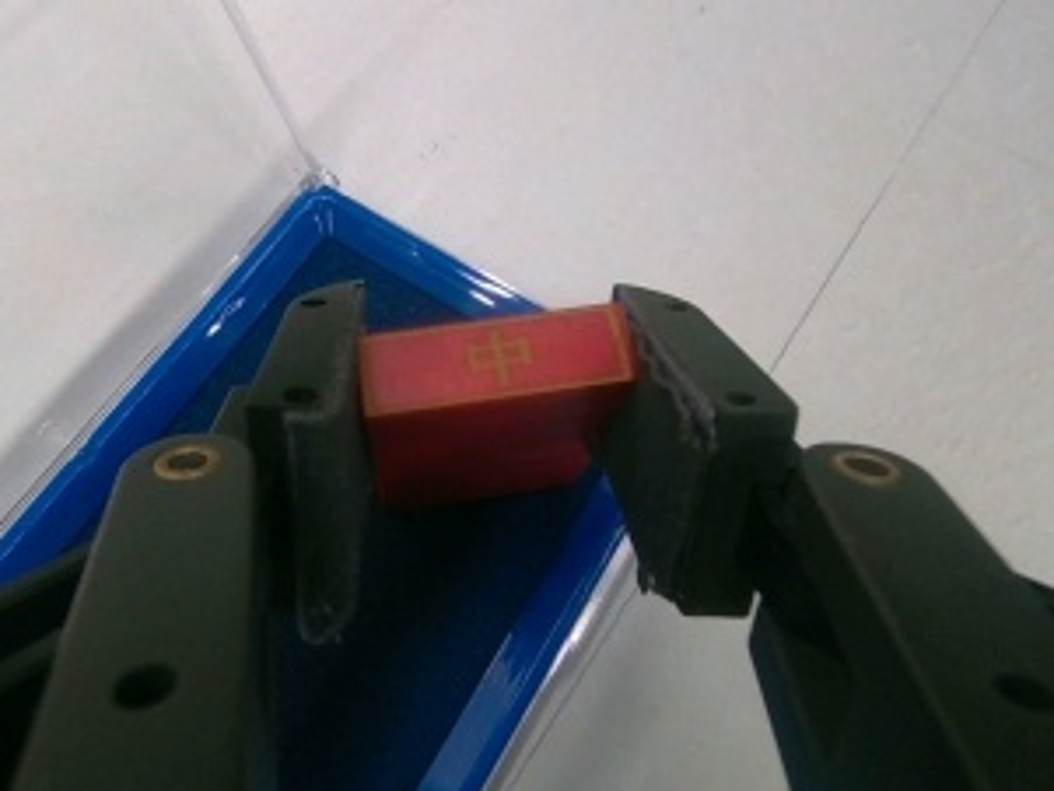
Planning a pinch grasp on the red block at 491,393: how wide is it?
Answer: 3.4 centimeters
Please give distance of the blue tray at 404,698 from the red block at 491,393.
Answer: 4.9 centimeters
